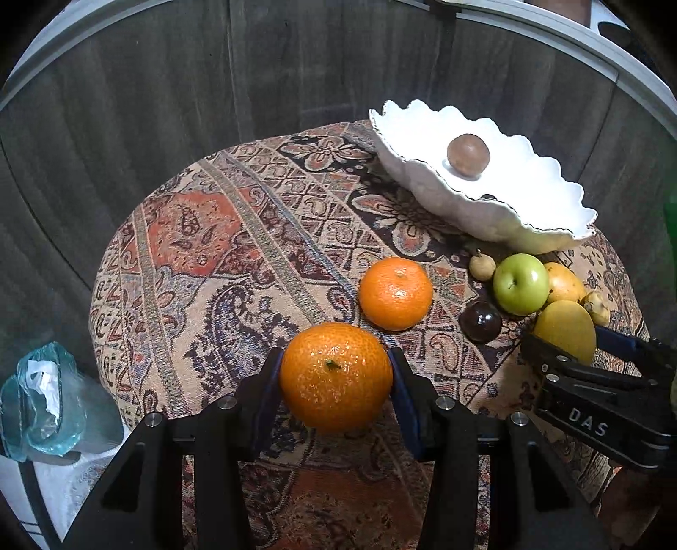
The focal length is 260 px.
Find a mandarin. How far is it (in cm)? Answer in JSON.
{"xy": [396, 289], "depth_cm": 14.4}
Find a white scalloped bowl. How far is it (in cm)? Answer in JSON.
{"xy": [537, 213], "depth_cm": 24.7}
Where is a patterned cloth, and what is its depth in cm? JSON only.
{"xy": [254, 247], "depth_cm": 19.9}
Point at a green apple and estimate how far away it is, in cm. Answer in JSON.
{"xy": [520, 277], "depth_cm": 15.2}
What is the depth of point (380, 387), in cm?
9.2
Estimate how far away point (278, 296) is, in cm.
17.3
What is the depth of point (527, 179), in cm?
27.1
